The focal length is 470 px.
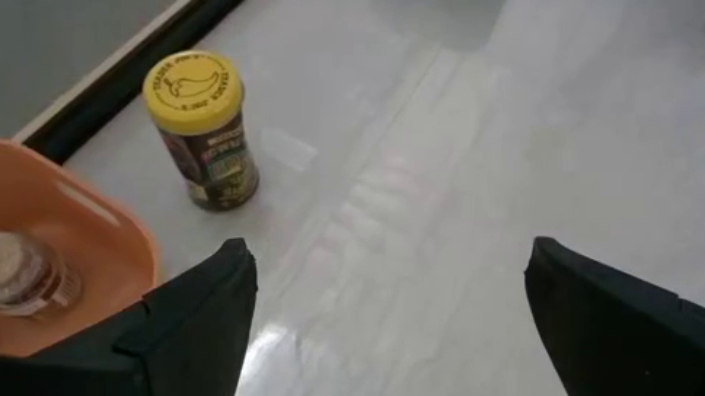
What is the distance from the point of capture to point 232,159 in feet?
0.911

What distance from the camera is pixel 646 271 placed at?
33.4cm

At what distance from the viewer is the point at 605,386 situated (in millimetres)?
79

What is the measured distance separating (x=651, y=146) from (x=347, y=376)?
1.002 ft

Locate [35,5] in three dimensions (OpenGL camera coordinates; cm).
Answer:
(-102.4, 62.3, -147.4)

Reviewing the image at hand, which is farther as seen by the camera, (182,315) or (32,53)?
(32,53)

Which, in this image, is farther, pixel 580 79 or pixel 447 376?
pixel 580 79

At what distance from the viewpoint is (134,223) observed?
0.232 meters

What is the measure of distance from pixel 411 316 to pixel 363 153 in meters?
0.125

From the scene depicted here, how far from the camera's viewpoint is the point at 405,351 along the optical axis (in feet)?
0.972

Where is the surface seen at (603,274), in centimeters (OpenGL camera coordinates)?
(4.5, -1.4, -8.4)

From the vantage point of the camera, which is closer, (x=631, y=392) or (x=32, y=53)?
(x=631, y=392)

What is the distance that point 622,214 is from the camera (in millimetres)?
353

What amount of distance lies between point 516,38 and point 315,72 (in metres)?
0.189

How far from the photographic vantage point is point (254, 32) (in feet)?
1.321

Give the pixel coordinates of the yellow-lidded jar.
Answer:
(204, 130)

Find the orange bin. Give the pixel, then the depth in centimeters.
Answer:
[80, 214], 27.9 centimeters

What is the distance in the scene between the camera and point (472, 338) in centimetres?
30.3

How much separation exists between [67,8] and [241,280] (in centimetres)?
177.4
